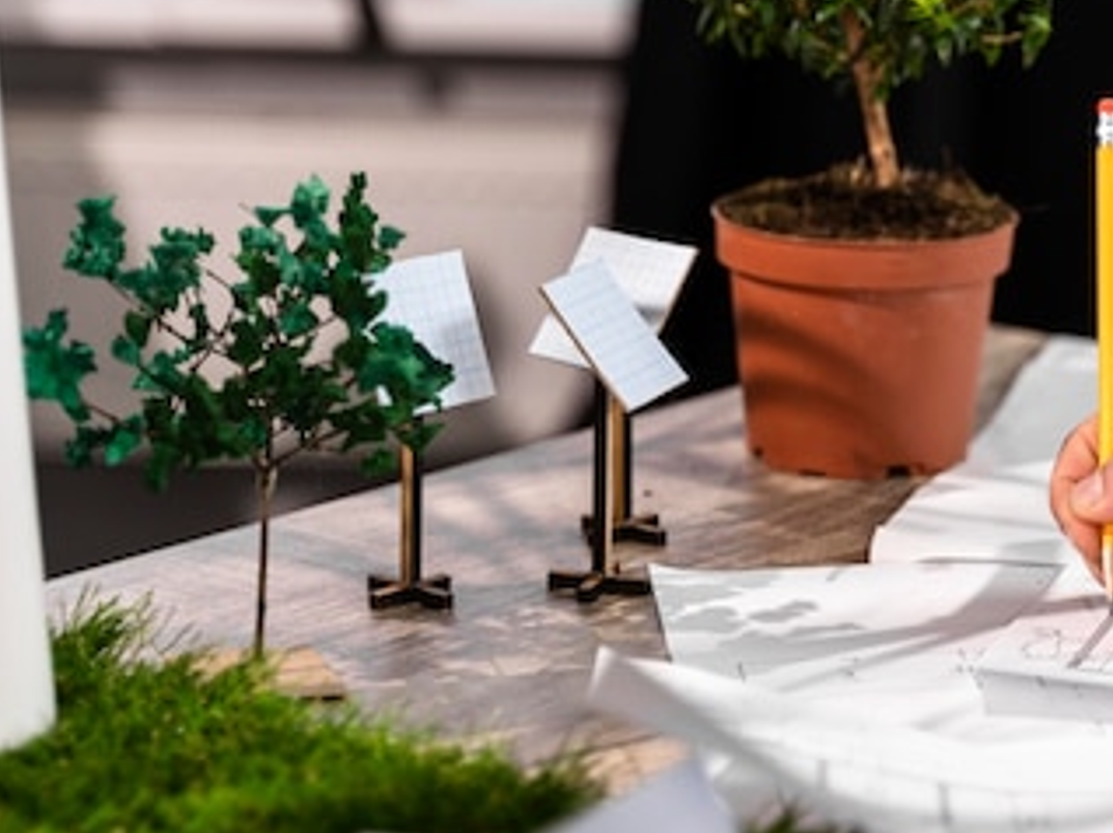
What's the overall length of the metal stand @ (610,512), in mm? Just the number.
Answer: 78
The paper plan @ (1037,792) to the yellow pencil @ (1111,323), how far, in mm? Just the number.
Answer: 256
